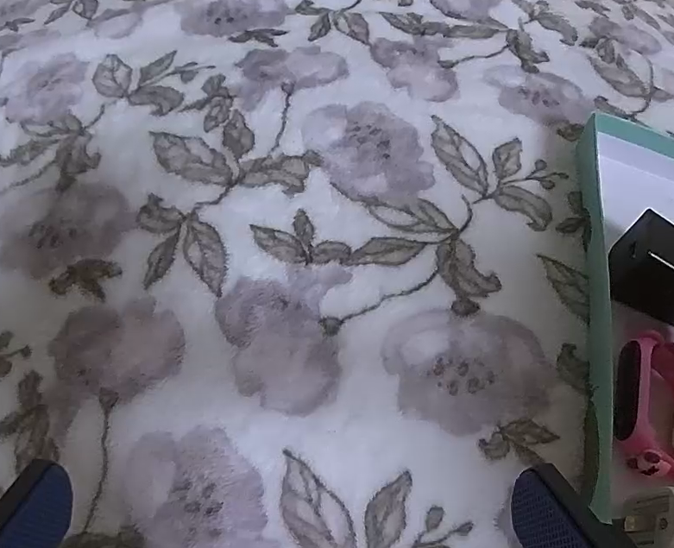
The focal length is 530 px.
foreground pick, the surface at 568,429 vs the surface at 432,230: the surface at 568,429
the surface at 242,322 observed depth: 21.8 cm
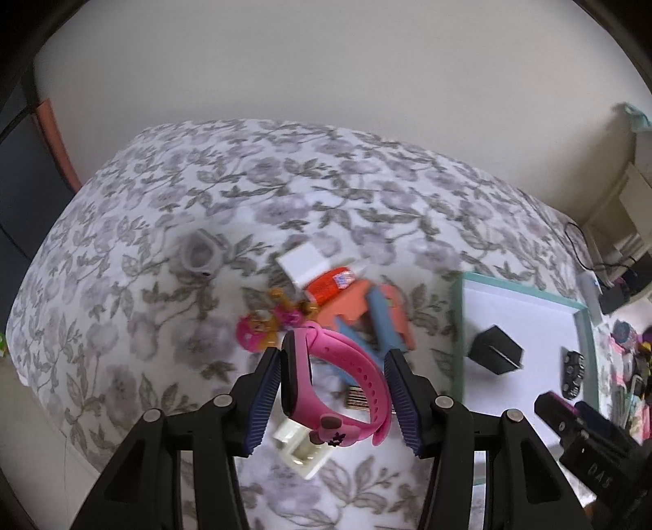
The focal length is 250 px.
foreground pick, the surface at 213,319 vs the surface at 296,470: the surface at 296,470
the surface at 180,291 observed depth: 24.8 cm
